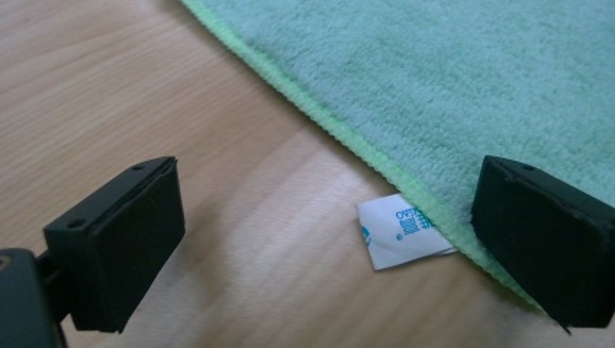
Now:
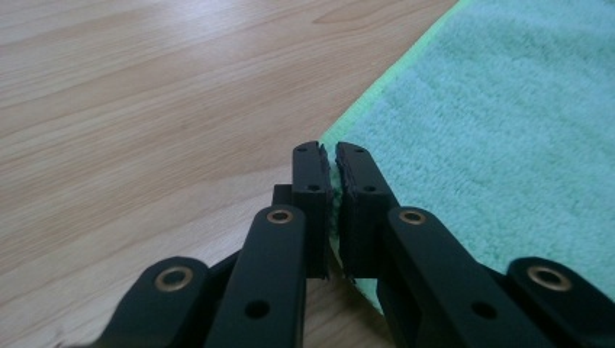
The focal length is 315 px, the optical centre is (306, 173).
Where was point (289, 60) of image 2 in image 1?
out of view
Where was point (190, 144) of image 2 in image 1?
[32, 31]
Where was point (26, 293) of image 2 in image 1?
out of view
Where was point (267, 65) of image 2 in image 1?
out of view
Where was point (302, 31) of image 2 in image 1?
out of view
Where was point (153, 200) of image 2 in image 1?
out of view
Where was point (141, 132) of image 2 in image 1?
out of view
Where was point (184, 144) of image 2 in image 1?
[27, 32]
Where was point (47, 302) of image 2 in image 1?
out of view
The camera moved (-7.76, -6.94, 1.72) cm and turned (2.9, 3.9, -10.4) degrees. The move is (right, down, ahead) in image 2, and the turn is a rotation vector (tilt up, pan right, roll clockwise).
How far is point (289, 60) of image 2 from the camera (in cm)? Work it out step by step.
Same point in image 1: out of view, so can't triangulate
Estimated depth ~ 14.6 cm
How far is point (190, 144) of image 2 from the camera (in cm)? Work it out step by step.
Same point in image 1: (32, 31)
Lens distortion: small
Corrected for the turn = (32, 31) rotated by (-2.9, -3.9, 10.4) degrees = (31, -8)
Shift in x = 31 - 190 = -159 px
Pixels from centre = 31 - 306 = -275 px
Depth = (focal length * move right - pixels from centre * move ahead) / shift = (315 * (-7.76) - (-275) * 1.72) / (-159) = (-2444.4 - (-473)) / (-159) = -1971.4 / (-159) = 12.4 cm
